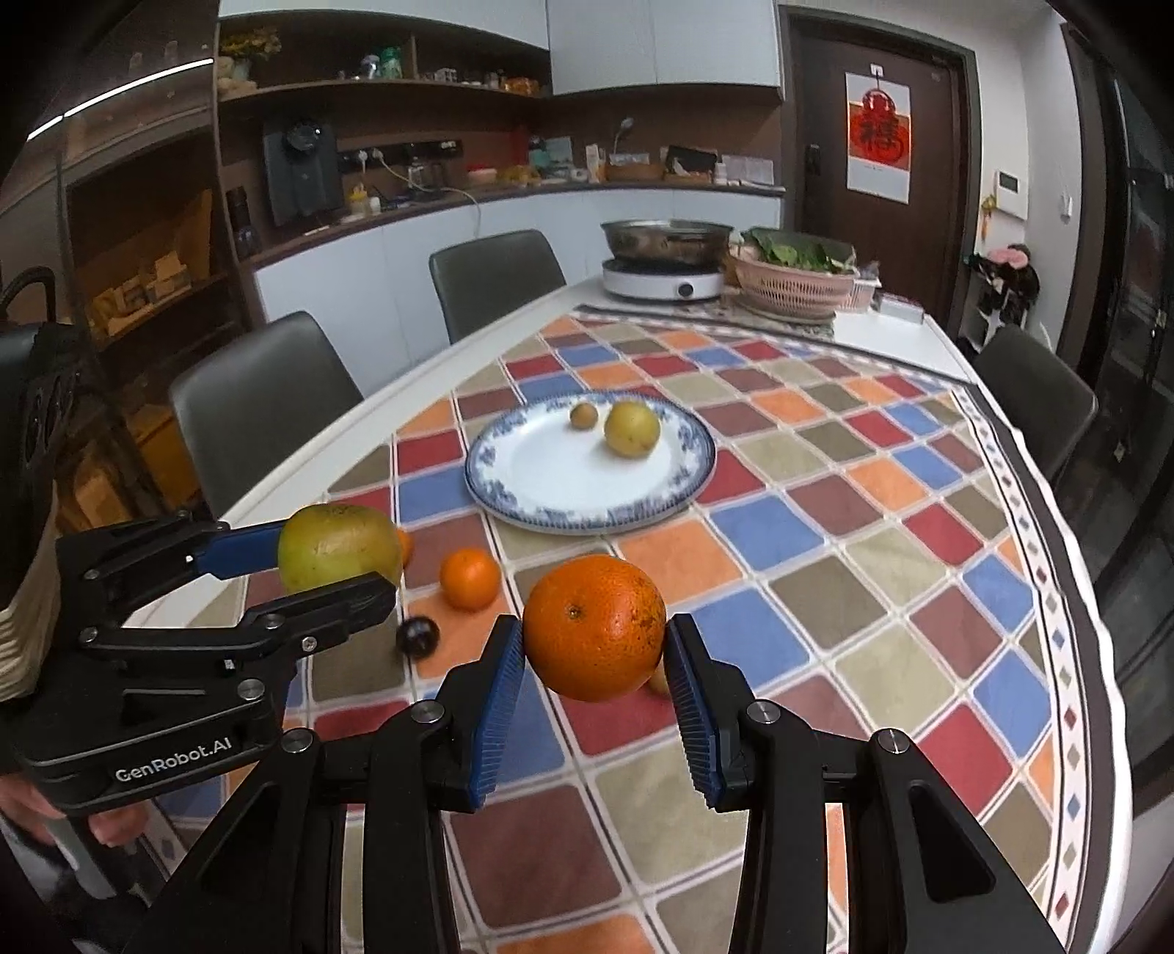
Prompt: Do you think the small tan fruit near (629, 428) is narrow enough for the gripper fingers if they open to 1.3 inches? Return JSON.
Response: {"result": false}

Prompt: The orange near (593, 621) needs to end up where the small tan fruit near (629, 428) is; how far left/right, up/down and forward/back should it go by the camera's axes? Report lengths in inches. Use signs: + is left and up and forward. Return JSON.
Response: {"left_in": -1.2, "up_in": 3.6, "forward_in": 10.5}

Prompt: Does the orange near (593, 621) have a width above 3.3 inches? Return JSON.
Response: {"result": false}

